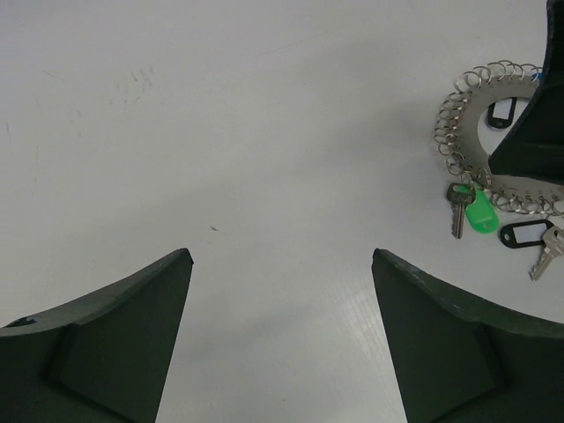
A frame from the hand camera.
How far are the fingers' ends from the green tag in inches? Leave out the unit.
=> 9.2
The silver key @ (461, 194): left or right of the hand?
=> right
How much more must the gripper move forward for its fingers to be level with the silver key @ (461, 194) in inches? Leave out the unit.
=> 5.1
